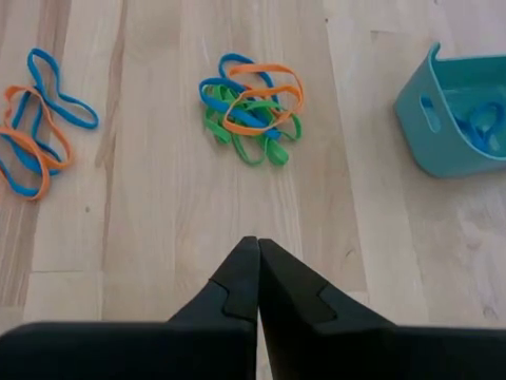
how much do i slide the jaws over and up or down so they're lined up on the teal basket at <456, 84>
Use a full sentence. Getting the TCP in line with the teal basket at <456, 84> takes 20.5 cm right and 3.8 cm up.
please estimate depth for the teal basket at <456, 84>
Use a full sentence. From where the picture was taken, the teal basket at <456, 84> is about 31.9 cm away.
